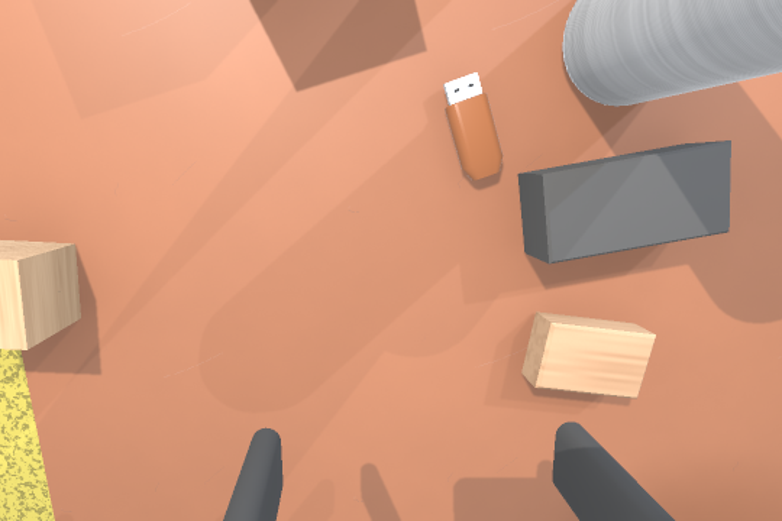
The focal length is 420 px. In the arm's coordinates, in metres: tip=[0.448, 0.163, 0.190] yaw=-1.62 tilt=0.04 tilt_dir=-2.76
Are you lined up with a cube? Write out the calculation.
Cube: pixel (0, 293)
Spot straight below the gripper: (379, 326)
Offset right in the picture: about -0.147 m
Offset up in the picture: about 0.031 m
Picture right, in the arm's axes = (cos(yaw), sin(yaw)) = (cos(-1.62), sin(-1.62)) = (-0.049, -0.999)
Picture up, in the arm's axes = (-sin(yaw), cos(yaw)) = (0.999, -0.049)
Move = offset right * picture right + offset up * picture up = -0.147 * (-0.049, -0.999) + 0.031 * (0.999, -0.049) = (0.038, 0.145) m
New position = tip + move = (0.448, 0.163) + (0.038, 0.145) = (0.486, 0.308) m
Length of the move = sqrt(0.038^2 + 0.145^2) = 0.150 m
Lined up (within 0.02 m)? 0.150 >= 0.02, so no
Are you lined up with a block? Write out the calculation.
Block: pixel (587, 355)
Spot straight below the gripper: (379, 326)
Offset right in the picture: about 0.093 m
Offset up in the picture: about -0.009 m
Picture right, in the arm's axes = (cos(yaw), sin(yaw)) = (cos(-1.62), sin(-1.62)) = (-0.049, -0.999)
Picture up, in the arm's axes = (-sin(yaw), cos(yaw)) = (0.999, -0.049)
Move = offset right * picture right + offset up * picture up = 0.093 * (-0.049, -0.999) + (-0.009) * (0.999, -0.049) = (-0.014, -0.092) m
New position = tip + move = (0.448, 0.163) + (-0.014, -0.092) = (0.434, 0.071) m
Length of the move = sqrt((-0.014)^2 + (-0.092)^2) = 0.093 m
Lined up (within 0.02 m)? 0.093 >= 0.02, so no
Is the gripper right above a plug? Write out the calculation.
Plug: pixel (472, 128)
Spot straight below the gripper: (379, 326)
Offset right in the picture: about 0.039 m
Offset up in the picture: about 0.090 m
Picture right, in the arm's axes = (cos(yaw), sin(yaw)) = (cos(-1.62), sin(-1.62)) = (-0.049, -0.999)
Picture up, in the arm's axes = (-sin(yaw), cos(yaw)) = (0.999, -0.049)
Move = offset right * picture right + offset up * picture up = 0.039 * (-0.049, -0.999) + 0.090 * (0.999, -0.049) = (0.088, -0.043) m
New position = tip + move = (0.448, 0.163) + (0.088, -0.043) = (0.536, 0.120) m
Length of the move = sqrt(0.088^2 + (-0.043)^2) = 0.098 m
Lined up (within 0.02 m)? 0.098 >= 0.02, so no
